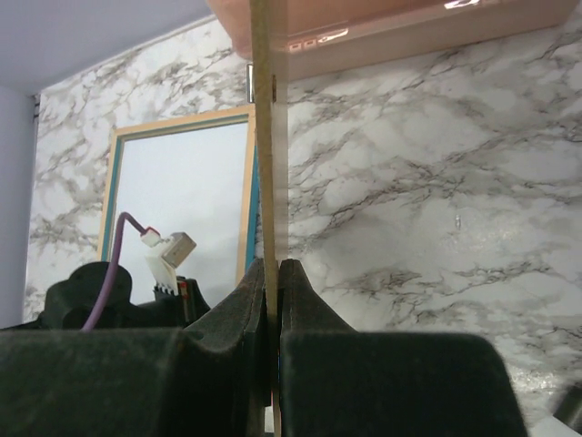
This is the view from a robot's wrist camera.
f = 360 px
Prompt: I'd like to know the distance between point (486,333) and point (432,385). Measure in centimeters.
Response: Approximately 46 centimeters

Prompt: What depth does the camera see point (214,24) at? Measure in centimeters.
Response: Approximately 67 centimeters

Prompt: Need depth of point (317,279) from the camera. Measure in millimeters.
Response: Approximately 514 millimeters

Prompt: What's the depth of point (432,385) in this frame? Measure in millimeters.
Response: Approximately 31 millimeters

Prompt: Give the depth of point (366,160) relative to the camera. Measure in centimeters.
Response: Approximately 51 centimeters

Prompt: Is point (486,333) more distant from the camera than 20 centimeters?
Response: Yes

